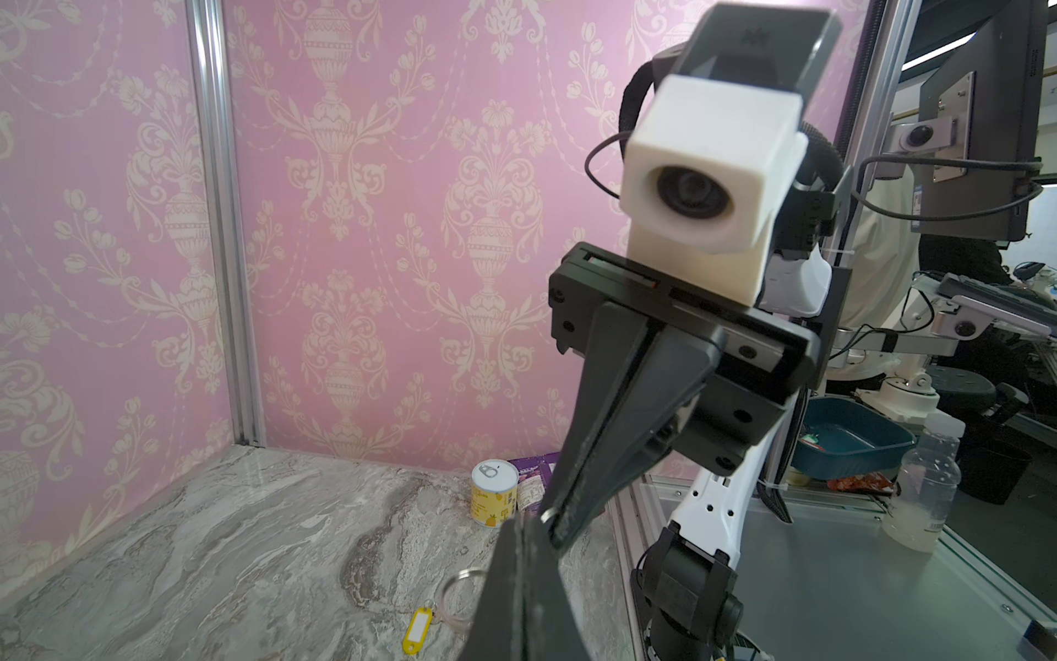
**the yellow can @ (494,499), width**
72 mm

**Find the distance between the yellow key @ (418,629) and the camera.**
422 mm

